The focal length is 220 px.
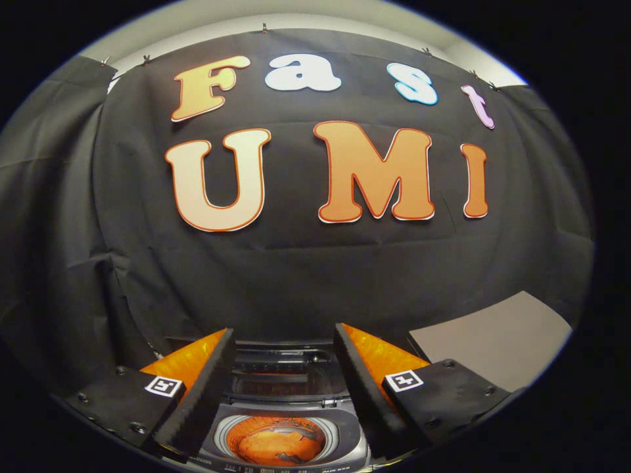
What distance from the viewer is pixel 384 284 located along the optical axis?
0.66 m

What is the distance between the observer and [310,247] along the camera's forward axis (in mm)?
619

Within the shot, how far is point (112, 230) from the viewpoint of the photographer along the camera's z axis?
48.3cm

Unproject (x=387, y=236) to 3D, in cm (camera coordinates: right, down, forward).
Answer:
(21.9, 0.0, 62.8)

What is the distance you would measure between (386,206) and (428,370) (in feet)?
1.92

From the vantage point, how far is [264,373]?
0.31 m

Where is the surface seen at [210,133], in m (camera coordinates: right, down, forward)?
(-0.298, -0.363, 0.519)

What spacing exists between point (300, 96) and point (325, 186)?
341 mm

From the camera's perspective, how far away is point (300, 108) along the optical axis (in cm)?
52.9

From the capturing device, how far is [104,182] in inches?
17.54

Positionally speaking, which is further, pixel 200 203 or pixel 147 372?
pixel 200 203

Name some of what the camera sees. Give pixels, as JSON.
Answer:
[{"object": "small grey top-loading washing machine", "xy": [347, 441]}, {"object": "orange garment", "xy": [275, 445]}]

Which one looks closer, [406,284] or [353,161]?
[353,161]

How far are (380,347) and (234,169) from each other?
0.59 meters

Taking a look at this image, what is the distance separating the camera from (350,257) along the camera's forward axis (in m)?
0.63

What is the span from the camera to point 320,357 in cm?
31.9

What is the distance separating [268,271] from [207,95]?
2.293 feet

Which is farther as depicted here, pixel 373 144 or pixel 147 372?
pixel 373 144
